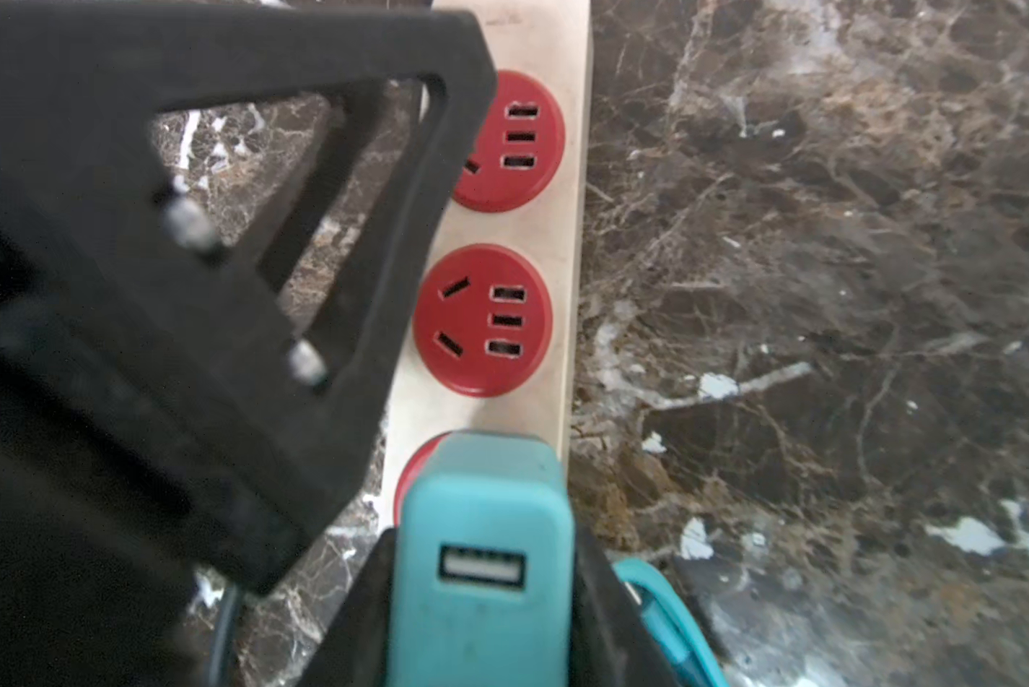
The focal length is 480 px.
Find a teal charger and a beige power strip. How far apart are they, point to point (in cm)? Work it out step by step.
Teal charger: pixel (483, 544), depth ≈ 7.1 cm
Beige power strip: pixel (532, 2), depth ≈ 13.4 cm
Offset across the image ≈ 10.7 cm
Depth offset = 13.4 - 7.1 = 6.3 cm
Total distance = sqrt(offset across the image^2 + depth offset^2) = sqrt(10.7^2 + 6.3^2) = 12.4 cm
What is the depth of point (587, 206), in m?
0.152
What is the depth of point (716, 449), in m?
0.133
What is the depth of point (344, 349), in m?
0.070
